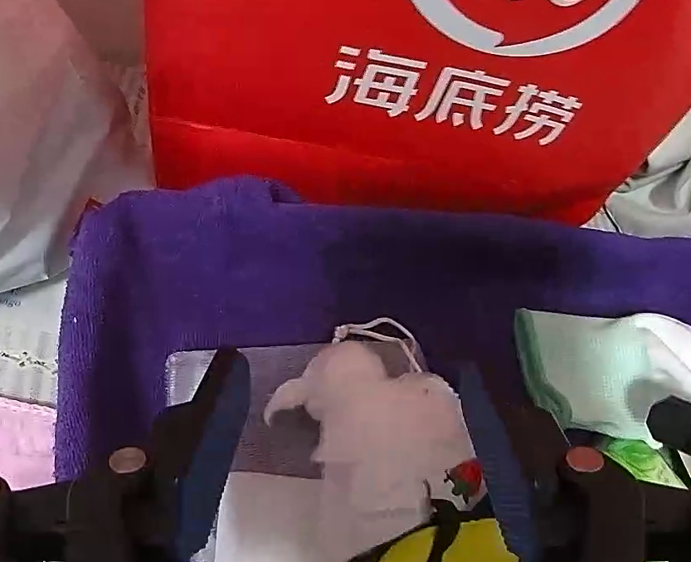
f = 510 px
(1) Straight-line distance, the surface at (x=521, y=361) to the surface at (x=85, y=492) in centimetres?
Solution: From the surface at (x=521, y=361) to the surface at (x=85, y=492) it is 19.7cm.
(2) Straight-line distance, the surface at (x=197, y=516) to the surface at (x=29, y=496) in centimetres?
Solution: From the surface at (x=197, y=516) to the surface at (x=29, y=496) it is 3.0cm.
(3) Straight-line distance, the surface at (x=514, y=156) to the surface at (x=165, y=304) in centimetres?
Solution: From the surface at (x=514, y=156) to the surface at (x=165, y=304) it is 15.1cm.
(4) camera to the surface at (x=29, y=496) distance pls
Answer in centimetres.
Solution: Relative to the camera, the surface at (x=29, y=496) sits at a depth of 6.9cm.
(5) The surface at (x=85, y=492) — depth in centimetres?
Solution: The surface at (x=85, y=492) lies at roughly 7.0cm from the camera.
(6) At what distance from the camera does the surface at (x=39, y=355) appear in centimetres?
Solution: The camera sees the surface at (x=39, y=355) at a depth of 17.6cm.
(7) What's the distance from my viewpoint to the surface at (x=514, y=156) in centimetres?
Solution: The camera sees the surface at (x=514, y=156) at a depth of 20.0cm.
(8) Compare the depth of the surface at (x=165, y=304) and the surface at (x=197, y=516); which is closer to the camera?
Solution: Between the surface at (x=165, y=304) and the surface at (x=197, y=516), the one that comes first in depth is the surface at (x=197, y=516).
